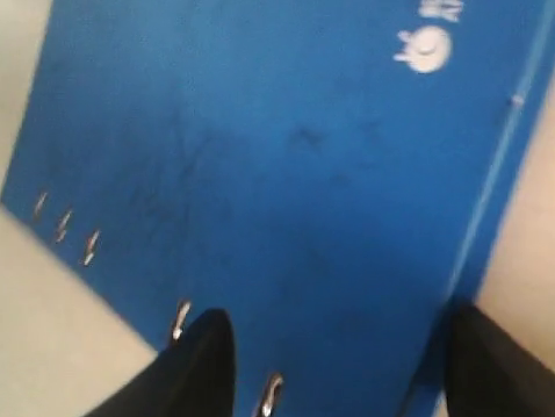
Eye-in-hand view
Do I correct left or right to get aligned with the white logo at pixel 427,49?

The answer is right.

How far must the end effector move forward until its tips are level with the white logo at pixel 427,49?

0.6 inches from the fingertips.

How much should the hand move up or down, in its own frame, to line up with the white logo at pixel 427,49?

Move 2.3 inches up.

